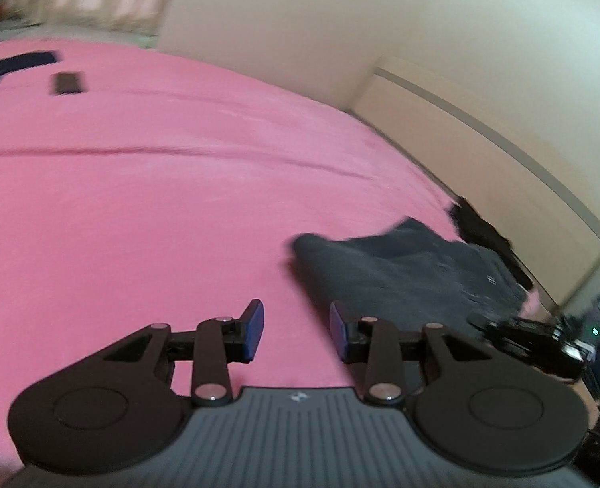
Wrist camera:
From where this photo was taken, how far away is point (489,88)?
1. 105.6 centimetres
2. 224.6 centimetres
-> 1.
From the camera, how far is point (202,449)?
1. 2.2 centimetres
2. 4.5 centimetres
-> 2.
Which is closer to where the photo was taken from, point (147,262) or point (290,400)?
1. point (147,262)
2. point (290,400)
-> 2.
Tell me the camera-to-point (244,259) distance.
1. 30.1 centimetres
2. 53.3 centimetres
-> 1.
